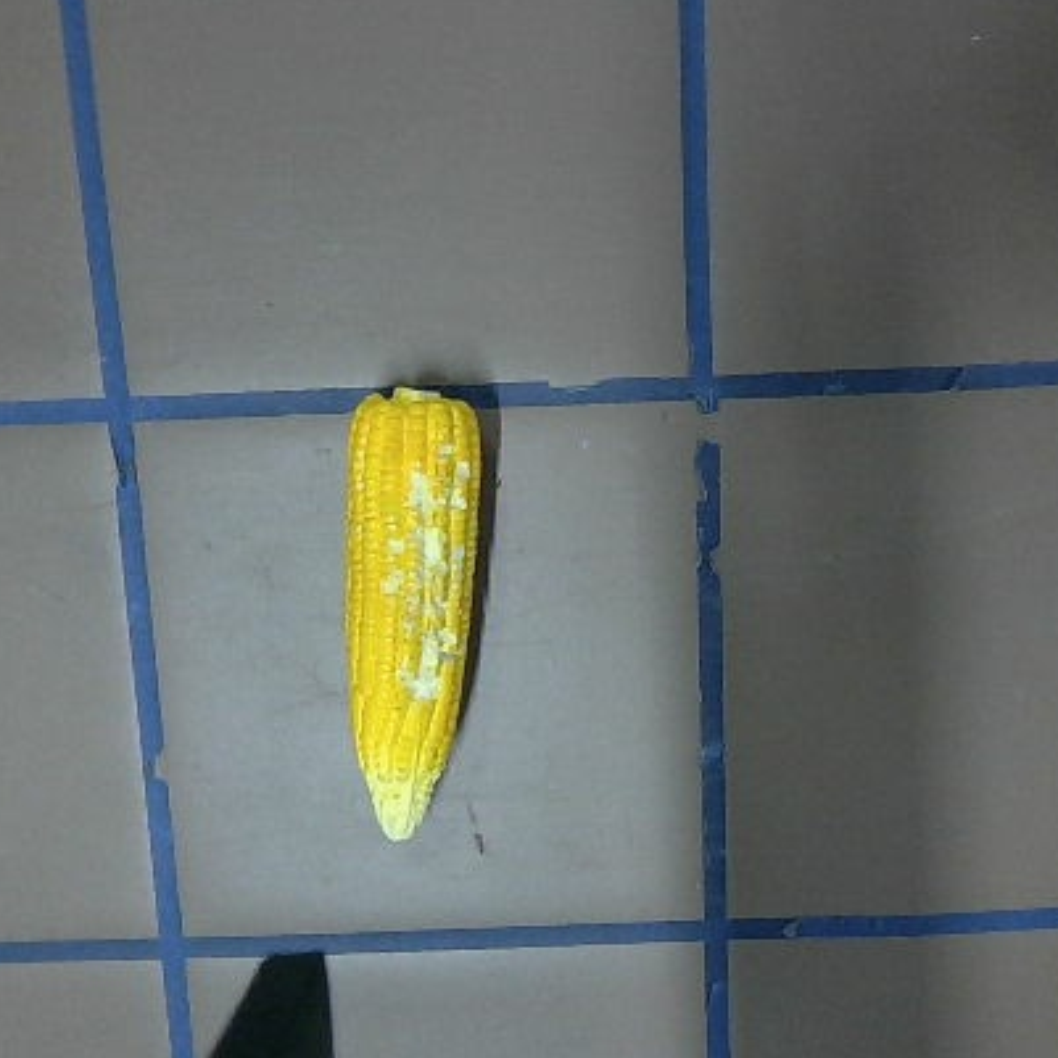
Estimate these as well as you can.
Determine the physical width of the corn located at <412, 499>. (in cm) around 4.6cm
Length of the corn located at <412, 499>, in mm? around 178mm
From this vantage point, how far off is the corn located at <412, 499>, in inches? around 18.1in
